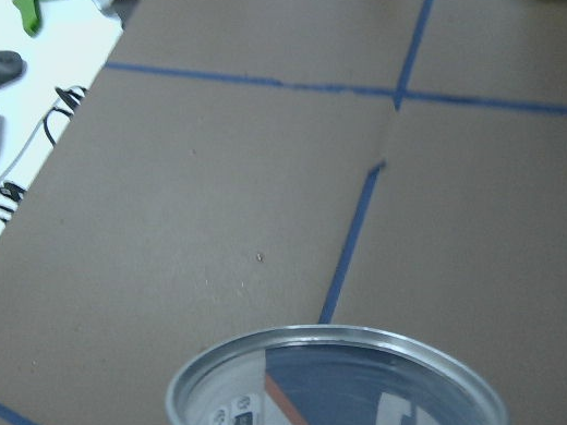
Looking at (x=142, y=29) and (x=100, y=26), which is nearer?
(x=142, y=29)

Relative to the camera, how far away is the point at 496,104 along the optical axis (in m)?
0.464

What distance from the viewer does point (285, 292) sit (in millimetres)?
437

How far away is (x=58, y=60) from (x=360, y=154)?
2.161 feet

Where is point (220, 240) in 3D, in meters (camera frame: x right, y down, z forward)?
(-0.060, 0.026, 0.483)

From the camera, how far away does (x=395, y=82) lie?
511mm

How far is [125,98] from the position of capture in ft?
2.059

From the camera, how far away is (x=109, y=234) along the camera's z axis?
52.8cm

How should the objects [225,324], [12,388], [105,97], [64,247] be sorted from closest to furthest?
[225,324]
[12,388]
[64,247]
[105,97]

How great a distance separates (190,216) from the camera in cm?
50.8

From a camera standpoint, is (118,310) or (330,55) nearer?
(118,310)

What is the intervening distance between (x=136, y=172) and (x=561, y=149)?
417mm

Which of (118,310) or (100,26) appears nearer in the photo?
(118,310)

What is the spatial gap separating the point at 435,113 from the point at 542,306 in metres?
0.200

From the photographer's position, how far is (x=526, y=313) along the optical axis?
1.212 feet

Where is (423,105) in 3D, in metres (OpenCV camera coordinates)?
(0.134, -0.103, 0.487)

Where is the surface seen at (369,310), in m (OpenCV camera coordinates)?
(0.069, 0.078, 0.407)

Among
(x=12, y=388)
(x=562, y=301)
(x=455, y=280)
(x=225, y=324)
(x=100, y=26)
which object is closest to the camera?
(x=562, y=301)

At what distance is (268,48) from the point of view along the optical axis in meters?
0.594

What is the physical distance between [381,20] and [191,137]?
24.6 centimetres

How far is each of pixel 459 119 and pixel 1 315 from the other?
49.3 centimetres

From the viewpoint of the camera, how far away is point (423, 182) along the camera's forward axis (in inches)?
17.60

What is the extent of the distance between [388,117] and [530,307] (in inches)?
8.58
